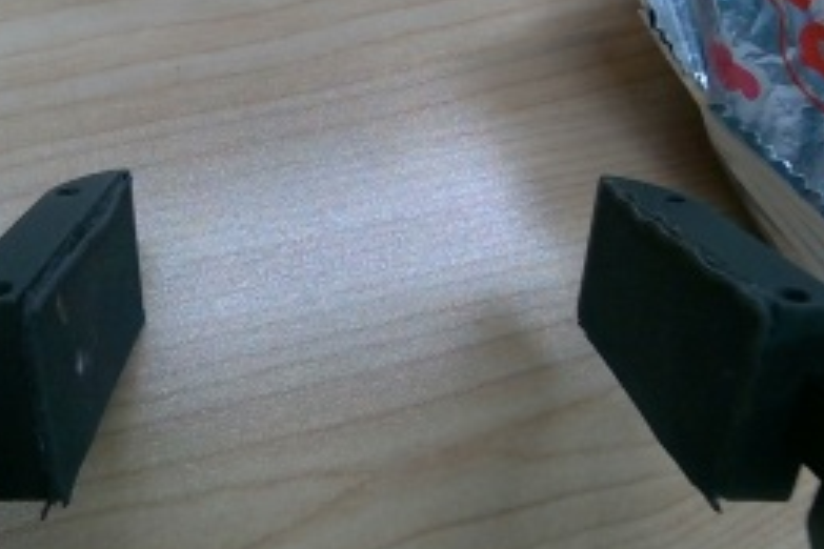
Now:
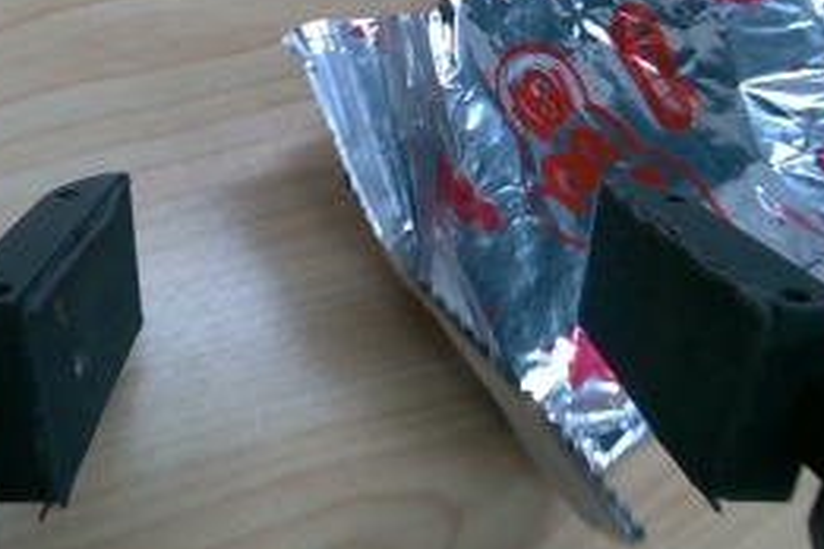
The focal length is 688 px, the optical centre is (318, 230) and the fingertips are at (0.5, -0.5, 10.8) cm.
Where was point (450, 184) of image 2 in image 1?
[713, 50]
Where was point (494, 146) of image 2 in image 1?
[752, 15]
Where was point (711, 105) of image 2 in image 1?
out of view
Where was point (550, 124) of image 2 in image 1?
out of view
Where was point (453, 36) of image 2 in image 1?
out of view
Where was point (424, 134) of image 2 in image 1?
out of view
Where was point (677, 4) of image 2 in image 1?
out of view
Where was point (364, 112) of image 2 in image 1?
out of view
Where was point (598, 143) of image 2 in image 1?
out of view
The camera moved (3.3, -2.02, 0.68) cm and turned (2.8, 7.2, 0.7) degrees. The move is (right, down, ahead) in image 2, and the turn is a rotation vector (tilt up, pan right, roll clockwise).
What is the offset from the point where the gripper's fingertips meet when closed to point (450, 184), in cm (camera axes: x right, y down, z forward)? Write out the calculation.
In image 1: (713, 50)
Lens distortion: small
Corrected for the turn = (713, 50) rotated by (-2.8, -7.2, -0.7) degrees = (600, 91)
Disparity in x = 600 − 450 = 150 px
Pixels from centre = 600 − 318 = 282 px
Depth = (focal length × move right − pixels from centre × move ahead) ÷ disparity = (688 × 3.3 − 282 × 0.68) ÷ 150 = (2270.4 − 191.76) ÷ 150 = 2078.64 ÷ 150 = 13.9 cm
Right of the camera = (x − centre x) × depth ÷ focal length = (450 − 318) × 13.9 ÷ 688 = 2.7 cm
Down from the camera = (y − centre y) × depth ÷ focal length = (184 − 230) × 13.9 ÷ 688 = -0.9 cm
Offset = (right, down, depth) − fingertips = (2.7, -0.9, 13.9) − (0.5, -0.5, 10.8) = (2.2, -0.4, 3.1) cm
Would closing now pinch that exact spot? no
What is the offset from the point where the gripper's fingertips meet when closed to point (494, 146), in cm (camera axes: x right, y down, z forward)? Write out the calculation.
In image 1: (752, 15)
Lens distortion: small
Corrected for the turn = (752, 15) rotated by (-2.8, -7.2, -0.7) degrees = (633, 60)
Disparity in x = 633 − 494 = 139 px
Pixels from centre = 633 − 318 = 315 px
Depth = (focal length × move right − pixels from centre × move ahead) ÷ disparity = (688 × 3.3 − 315 × 0.68) ÷ 139 = (2270.4 − 214.2) ÷ 139 = 2056.2 ÷ 139 = 14.8 cm
Right of the camera = (x − centre x) × depth ÷ focal length = (494 − 318) × 14.8 ÷ 688 = 3.8 cm
Down from the camera = (y − centre y) × depth ÷ focal length = (146 − 230) × 14.8 ÷ 688 = -1.8 cm
Offset = (right, down, depth) − fingertips = (3.8, -1.8, 14.8) − (0.5, -0.5, 10.8) = (3.3, -1.3, 4.0) cm
Would closing now pinch that exact spot? no
